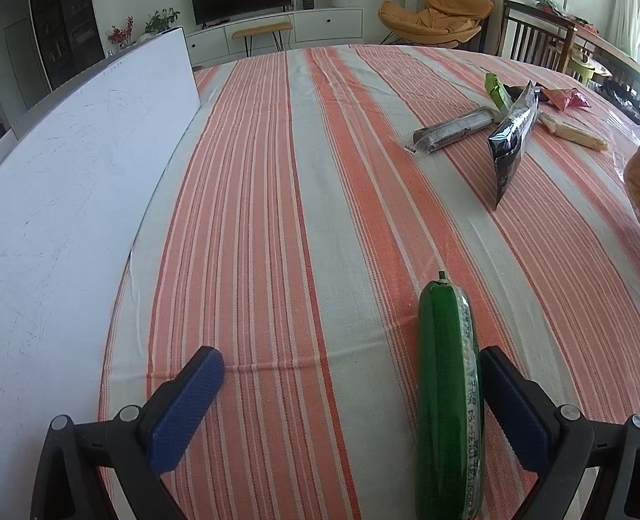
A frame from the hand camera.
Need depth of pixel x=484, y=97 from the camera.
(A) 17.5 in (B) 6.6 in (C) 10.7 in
C

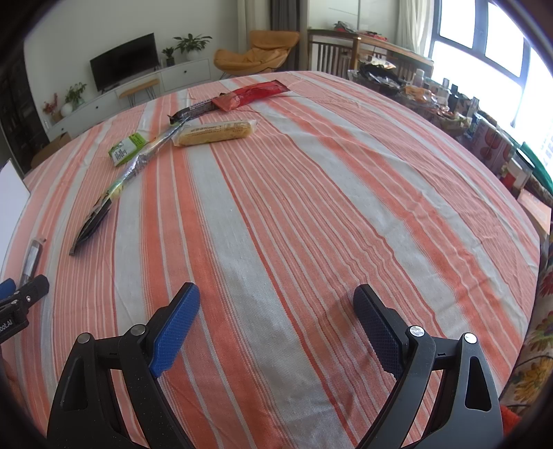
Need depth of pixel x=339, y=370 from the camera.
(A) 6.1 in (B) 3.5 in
B

